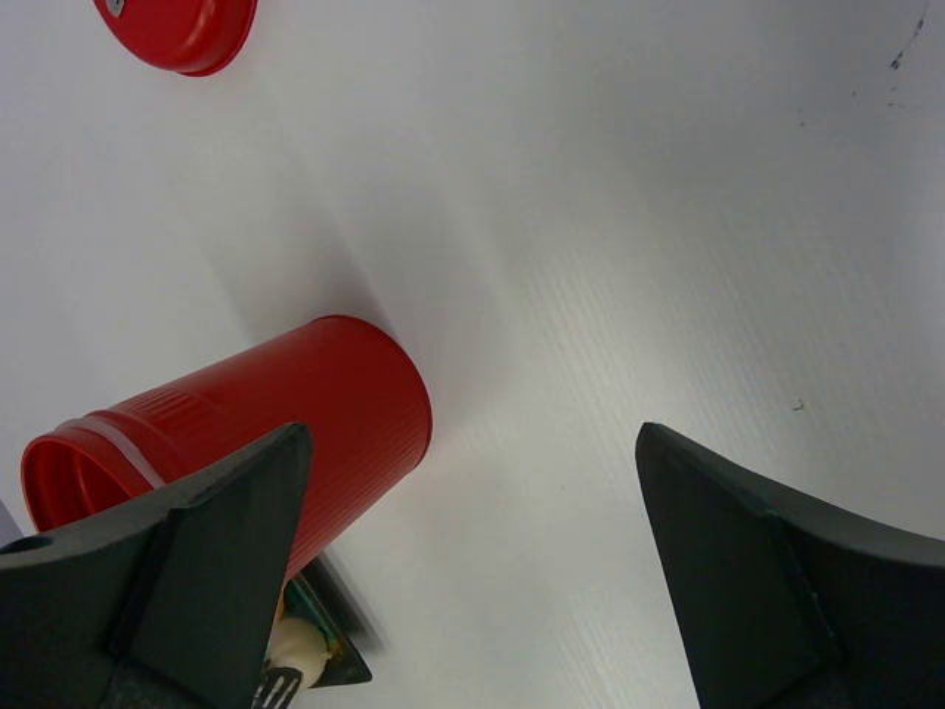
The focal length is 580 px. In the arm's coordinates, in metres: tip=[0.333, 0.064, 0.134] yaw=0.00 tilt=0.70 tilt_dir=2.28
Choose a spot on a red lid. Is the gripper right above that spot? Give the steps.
Red lid: pixel (192, 37)
Spot straight below the gripper: (612, 316)
Error right in the picture ≈ -0.206 m
Error up in the picture ≈ 0.121 m
Picture right, in the arm's axes = (cos(yaw), sin(yaw)) = (cos(0.00), sin(0.00)) = (1.000, 0.000)
Picture up, in the arm's axes = (-sin(yaw), cos(yaw)) = (0.000, 1.000)
Move = error right × picture right + error up × picture up = -0.206 × (1.000, 0.000) + 0.121 × (0.000, 1.000) = (-0.206, 0.121) m
Goal = tip + move = (0.333, 0.064) + (-0.206, 0.121) = (0.127, 0.185) m
Distance to move = √((-0.206)² + 0.121²) = 0.239 m
Lined up (within 0.02 m)? 0.239 ≥ 0.02, so no
